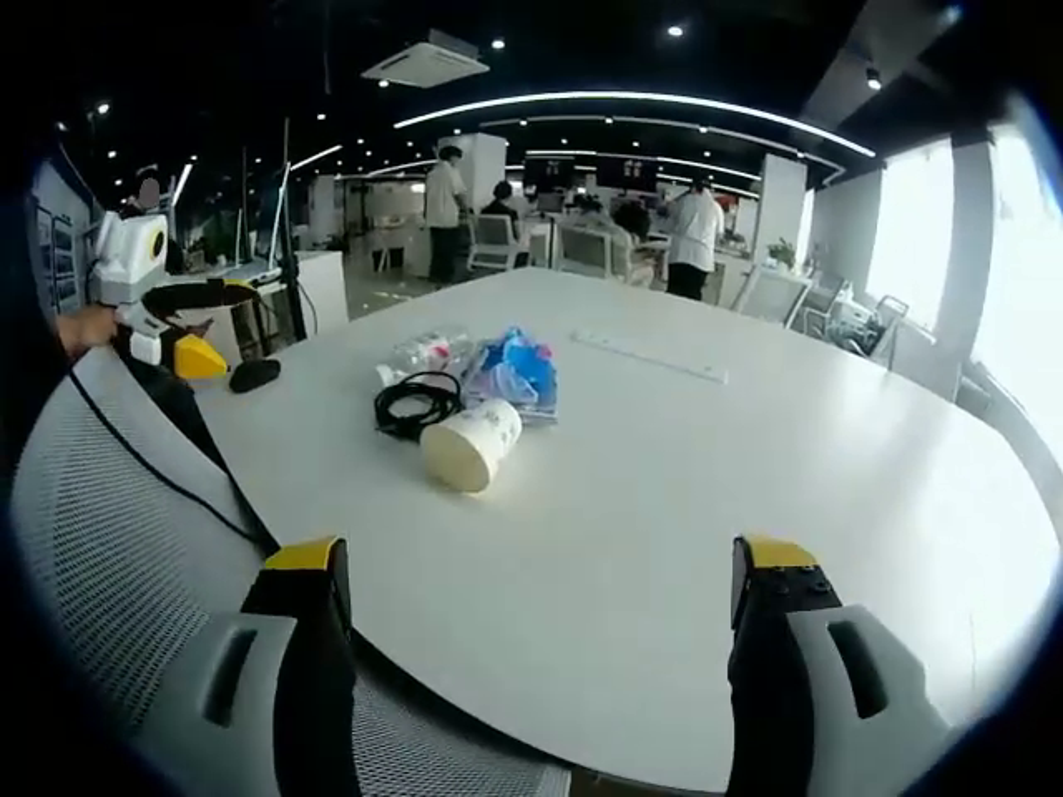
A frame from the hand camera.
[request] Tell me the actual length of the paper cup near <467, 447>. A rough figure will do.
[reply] Around 10 cm, longest side.
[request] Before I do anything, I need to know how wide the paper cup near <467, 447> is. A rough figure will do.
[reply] I'd estimate 7 cm.
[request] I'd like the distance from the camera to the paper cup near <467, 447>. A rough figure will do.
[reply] Around 29 cm.
